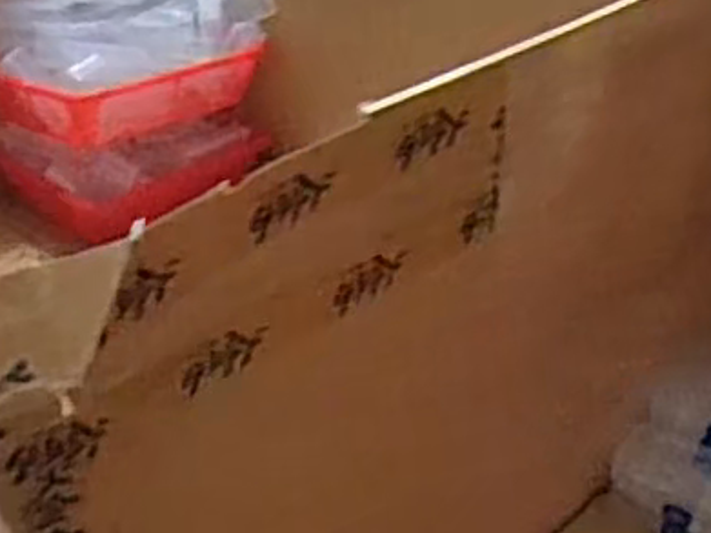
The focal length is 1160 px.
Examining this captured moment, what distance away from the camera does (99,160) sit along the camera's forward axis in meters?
1.291

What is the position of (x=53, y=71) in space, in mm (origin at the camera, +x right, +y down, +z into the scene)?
(-341, -221, 1284)

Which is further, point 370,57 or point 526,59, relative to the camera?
point 370,57

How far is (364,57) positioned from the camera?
1320mm

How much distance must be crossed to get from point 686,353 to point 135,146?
63.3 centimetres

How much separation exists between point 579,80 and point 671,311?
383mm

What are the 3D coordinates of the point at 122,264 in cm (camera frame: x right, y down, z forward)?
(-10.2, -0.1, 50.3)

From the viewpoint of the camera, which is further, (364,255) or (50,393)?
(364,255)

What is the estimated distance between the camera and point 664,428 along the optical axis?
1.068m

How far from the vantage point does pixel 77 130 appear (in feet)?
4.169

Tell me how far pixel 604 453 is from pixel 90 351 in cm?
66.6

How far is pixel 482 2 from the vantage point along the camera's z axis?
1205 millimetres

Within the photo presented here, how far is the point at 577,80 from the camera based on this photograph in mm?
763

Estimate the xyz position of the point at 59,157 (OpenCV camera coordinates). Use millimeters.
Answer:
(-338, -125, 1295)

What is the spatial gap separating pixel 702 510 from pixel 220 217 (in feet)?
2.101

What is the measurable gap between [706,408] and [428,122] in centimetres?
55.0

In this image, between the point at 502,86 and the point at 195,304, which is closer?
the point at 195,304

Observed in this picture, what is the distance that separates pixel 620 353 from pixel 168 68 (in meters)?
0.580

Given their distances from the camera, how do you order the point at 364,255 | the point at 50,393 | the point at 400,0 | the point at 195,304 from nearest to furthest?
the point at 50,393
the point at 195,304
the point at 364,255
the point at 400,0

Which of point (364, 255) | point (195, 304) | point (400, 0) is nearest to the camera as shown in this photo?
point (195, 304)

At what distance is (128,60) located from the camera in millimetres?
1273

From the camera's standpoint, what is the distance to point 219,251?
55.6 centimetres

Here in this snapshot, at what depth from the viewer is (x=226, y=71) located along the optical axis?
1.361 m
